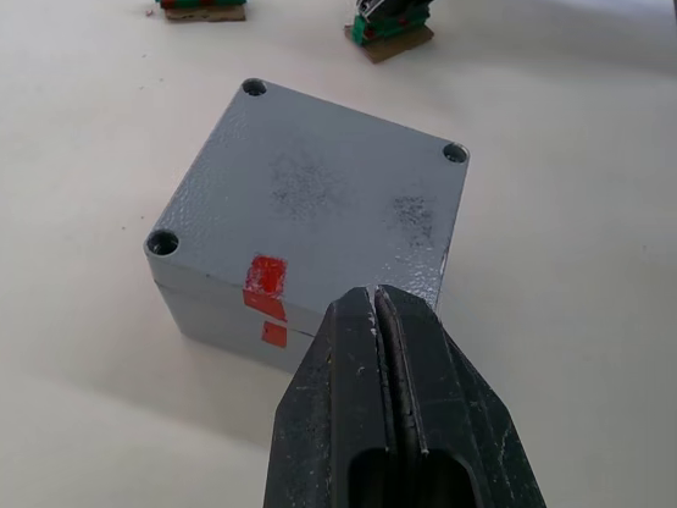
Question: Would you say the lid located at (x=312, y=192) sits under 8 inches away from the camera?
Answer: Yes.

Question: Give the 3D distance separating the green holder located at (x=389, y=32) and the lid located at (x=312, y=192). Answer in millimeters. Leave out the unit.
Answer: 152

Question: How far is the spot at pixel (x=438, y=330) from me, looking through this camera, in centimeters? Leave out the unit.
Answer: 7.4

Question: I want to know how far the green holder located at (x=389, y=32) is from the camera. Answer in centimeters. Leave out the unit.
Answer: 25.0

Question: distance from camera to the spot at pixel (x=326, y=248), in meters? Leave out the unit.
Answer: 0.128

